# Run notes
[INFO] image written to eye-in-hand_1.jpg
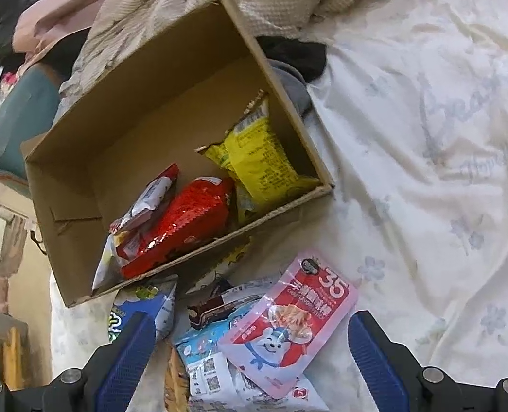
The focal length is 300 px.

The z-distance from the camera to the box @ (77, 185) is 34 centimetres.
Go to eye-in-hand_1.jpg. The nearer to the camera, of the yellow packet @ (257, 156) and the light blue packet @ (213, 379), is the light blue packet.
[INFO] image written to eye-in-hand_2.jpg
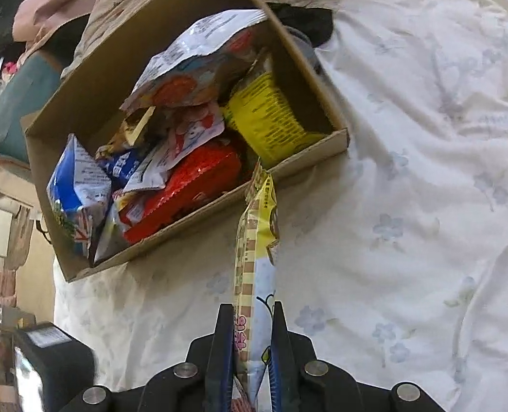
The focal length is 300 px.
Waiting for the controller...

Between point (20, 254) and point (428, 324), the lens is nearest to point (428, 324).
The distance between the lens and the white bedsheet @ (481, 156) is 18 centimetres.
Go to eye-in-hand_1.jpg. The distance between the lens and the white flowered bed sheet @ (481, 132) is 20 centimetres.
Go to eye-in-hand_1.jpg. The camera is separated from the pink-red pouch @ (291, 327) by 20 centimetres.
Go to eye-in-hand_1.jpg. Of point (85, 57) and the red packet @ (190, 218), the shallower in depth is the red packet @ (190, 218).
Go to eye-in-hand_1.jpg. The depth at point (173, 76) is 29 centimetres.
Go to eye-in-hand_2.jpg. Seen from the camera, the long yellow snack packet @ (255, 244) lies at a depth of 10 centimetres.
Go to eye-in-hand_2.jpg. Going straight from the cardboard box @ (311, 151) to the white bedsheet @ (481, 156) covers 14 centimetres.
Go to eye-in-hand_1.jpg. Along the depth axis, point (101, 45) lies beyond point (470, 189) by 40 centimetres.
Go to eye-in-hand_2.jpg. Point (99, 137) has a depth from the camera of 35 centimetres.
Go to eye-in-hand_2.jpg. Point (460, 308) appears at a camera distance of 15 centimetres.
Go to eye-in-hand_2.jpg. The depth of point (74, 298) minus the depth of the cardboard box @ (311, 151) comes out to 17 centimetres.
